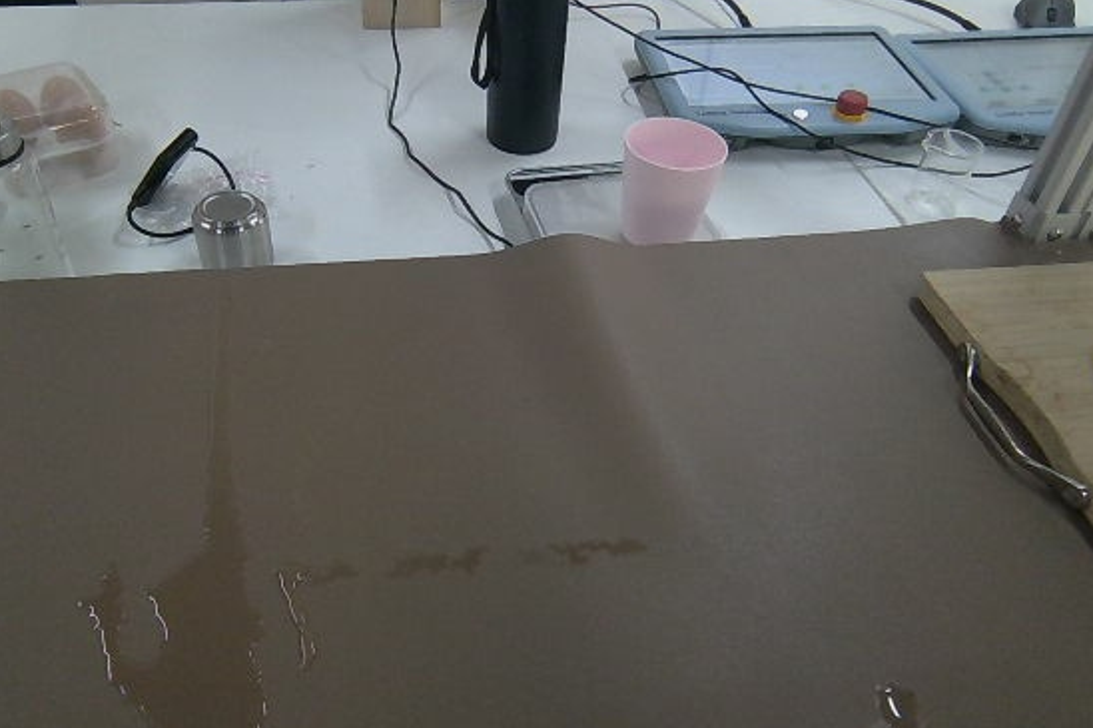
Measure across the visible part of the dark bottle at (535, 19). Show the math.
Actual size ≈ 7.1 cm
Endpoints: (486, 15), (565, 22)
Size in pixels = √((565 − 486)² + (22 − 15)²) = 79 px
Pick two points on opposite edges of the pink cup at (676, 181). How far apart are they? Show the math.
Actual size ≈ 6.7 cm
Endpoints: (623, 181), (717, 181)
Size in pixels = 717 − 623 = 94 px
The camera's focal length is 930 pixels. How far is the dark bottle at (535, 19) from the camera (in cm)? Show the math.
Depth = focal length × actual size ÷ size in pixels = 930 × 7.1 ÷ 79 = 83.6 cm
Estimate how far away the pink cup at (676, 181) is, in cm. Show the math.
Depth = focal length × actual size ÷ size in pixels = 930 × 6.7 ÷ 94 = 66.3 cm
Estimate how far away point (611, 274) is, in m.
0.587
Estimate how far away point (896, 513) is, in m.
0.458
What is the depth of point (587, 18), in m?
1.141
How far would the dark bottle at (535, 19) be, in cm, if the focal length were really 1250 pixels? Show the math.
Depth = focal length × actual size ÷ size in pixels = 1250 × 7.1 ÷ 79 = 112.3 cm
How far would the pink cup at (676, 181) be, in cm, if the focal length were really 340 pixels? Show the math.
Depth = focal length × actual size ÷ size in pixels = 340 × 6.7 ÷ 94 = 24.2 cm
